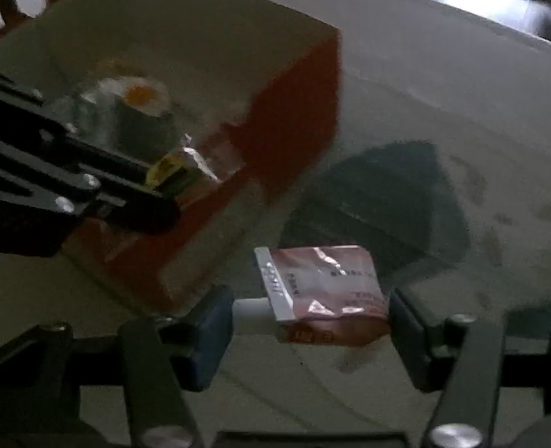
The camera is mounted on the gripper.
**The point at (251,157) or the point at (546,78): which one is farther away from the camera? Tell me briefly.**
I think the point at (546,78).

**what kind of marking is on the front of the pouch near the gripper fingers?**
it has a reddish printed label with a pale strip along one edge.

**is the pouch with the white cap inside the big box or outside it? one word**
outside

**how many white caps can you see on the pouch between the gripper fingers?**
just one

**Estimate the distance between the camera and the point at (319,316). Use inches. A rough figure will do. Tell me briefly.**
Roughly 5 inches.

**what depth is the red-and-white squeeze pouch seen at (324,292) at
Use inches. A rough figure will do. Tell me briefly.**
5 inches.

**I'm wondering how far the red-and-white squeeze pouch seen at (324,292) is from the point at (281,161). Use inches. A rough figure will do. Tell me briefly.**
About 9 inches.

